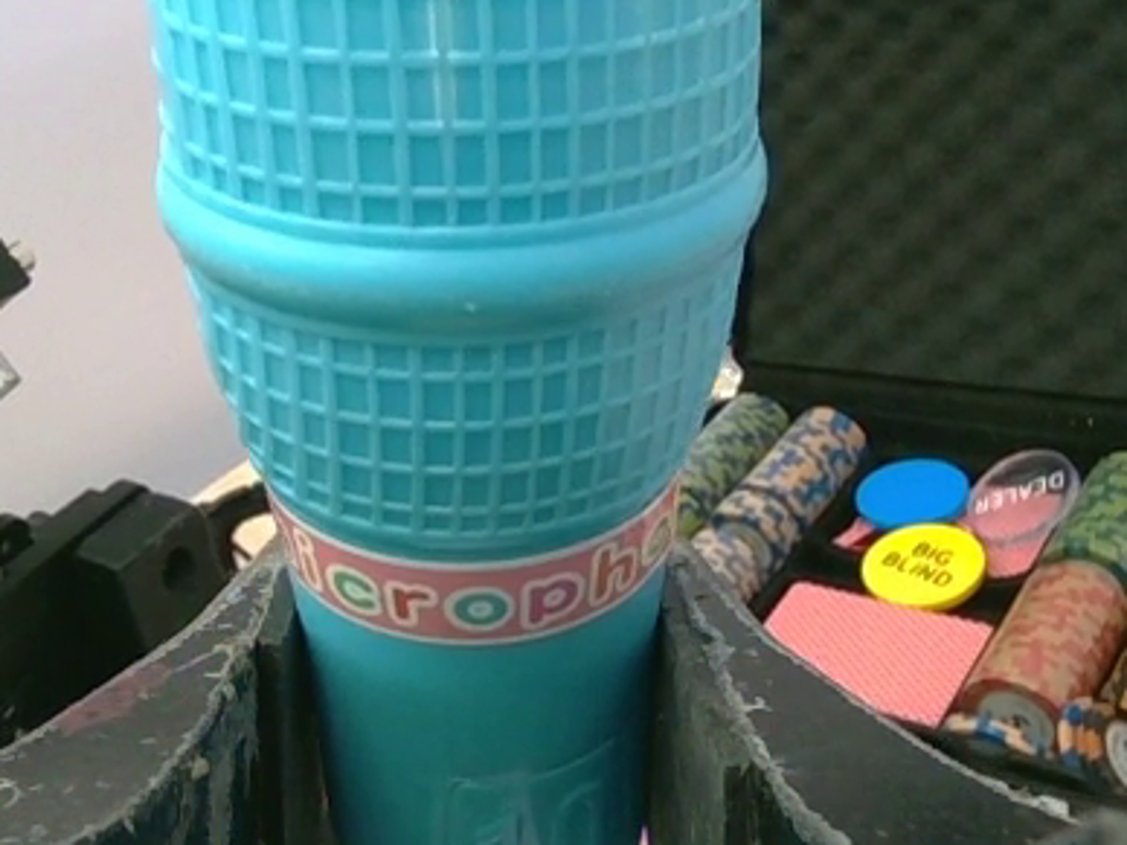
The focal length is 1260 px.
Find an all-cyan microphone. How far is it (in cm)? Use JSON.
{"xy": [457, 262], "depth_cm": 7.7}
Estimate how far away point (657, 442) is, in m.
0.09
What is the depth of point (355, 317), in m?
0.08
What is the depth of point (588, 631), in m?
0.10
